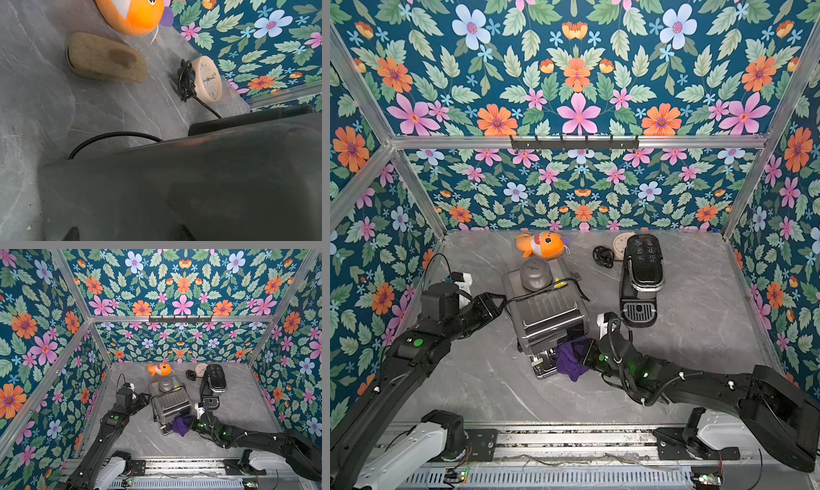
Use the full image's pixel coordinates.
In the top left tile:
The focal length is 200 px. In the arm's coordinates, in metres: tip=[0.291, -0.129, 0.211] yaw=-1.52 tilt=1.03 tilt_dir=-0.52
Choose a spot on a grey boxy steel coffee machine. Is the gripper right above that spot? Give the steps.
Grey boxy steel coffee machine: at (212, 196)
Spot straight below the gripper: (16, 213)
Error right in the picture ≈ 0.015 m
Error up in the picture ≈ 0.015 m
Picture right, in the arm's axes = (cos(yaw), sin(yaw)) = (cos(-1.52), sin(-1.52)) = (0.051, -0.999)
Picture up, in the arm's axes = (-sin(yaw), cos(yaw)) = (0.999, 0.051)
Move = error right × picture right + error up × picture up = 0.015 × (0.051, -0.999) + 0.015 × (0.999, 0.051) = (0.016, -0.014) m
Goal = tip + move = (0.291, -0.129) + (0.016, -0.014) = (0.307, -0.143) m
Length of the move = √(0.016² + (-0.014)²) = 0.021 m
Lined up (within 0.02 m)? 0.021 ≥ 0.02, so no
